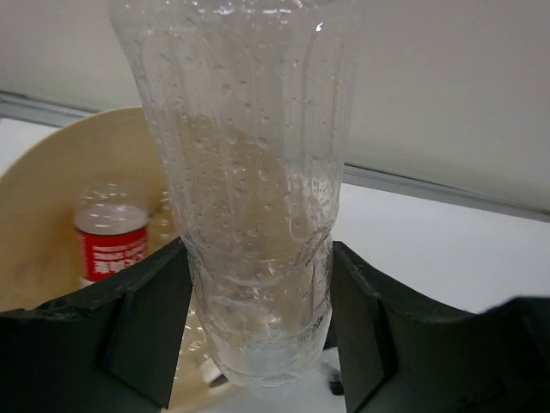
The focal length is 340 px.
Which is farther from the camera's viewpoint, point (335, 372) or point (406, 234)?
point (406, 234)

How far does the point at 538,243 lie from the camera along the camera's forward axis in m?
0.660

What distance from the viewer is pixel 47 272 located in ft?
0.955

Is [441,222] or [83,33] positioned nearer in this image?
[83,33]

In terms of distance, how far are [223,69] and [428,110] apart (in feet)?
1.664

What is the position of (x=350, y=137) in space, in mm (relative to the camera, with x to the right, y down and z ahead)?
(129, -125, 581)

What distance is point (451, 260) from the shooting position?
0.590m

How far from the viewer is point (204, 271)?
12.9 cm

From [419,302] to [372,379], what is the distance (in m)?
0.022

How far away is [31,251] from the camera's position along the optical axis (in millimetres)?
275

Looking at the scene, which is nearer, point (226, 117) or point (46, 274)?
point (226, 117)

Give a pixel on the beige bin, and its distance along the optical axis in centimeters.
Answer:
[51, 215], 28.8 centimeters

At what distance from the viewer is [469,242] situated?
621 mm

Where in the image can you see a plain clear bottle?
(249, 198)

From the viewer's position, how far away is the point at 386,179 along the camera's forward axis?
649 mm

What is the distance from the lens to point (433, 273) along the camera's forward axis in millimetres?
568

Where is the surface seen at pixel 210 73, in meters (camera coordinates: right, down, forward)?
(-0.017, -0.037, 0.090)

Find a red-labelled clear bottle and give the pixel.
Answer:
(110, 237)

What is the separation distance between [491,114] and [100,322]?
0.601 m

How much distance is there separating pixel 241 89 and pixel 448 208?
657mm
